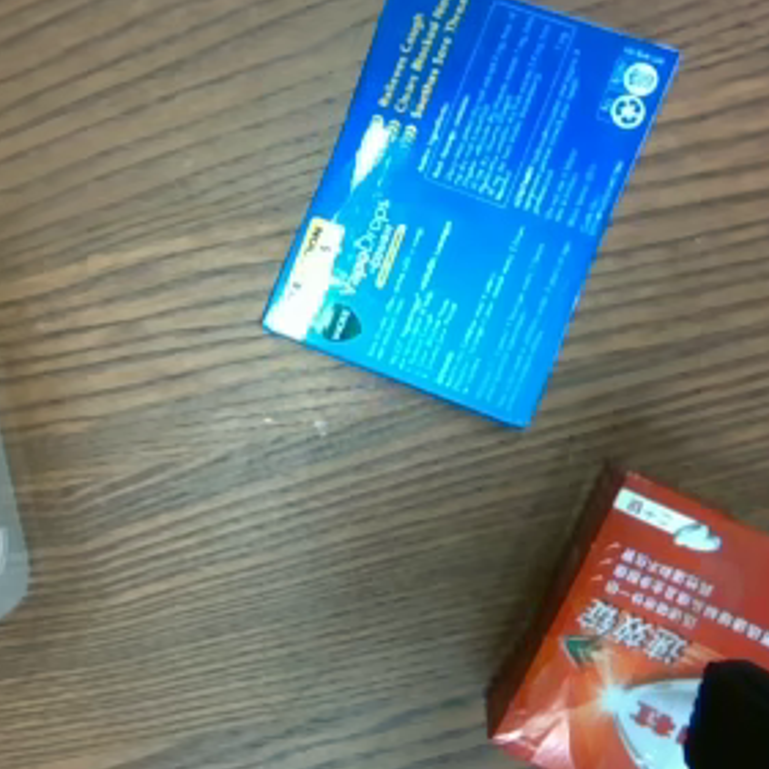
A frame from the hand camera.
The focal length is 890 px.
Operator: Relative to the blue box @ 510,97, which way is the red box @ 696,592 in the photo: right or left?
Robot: right
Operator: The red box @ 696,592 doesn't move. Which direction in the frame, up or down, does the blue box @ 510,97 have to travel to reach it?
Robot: down
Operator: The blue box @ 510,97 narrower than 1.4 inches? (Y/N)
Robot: N.
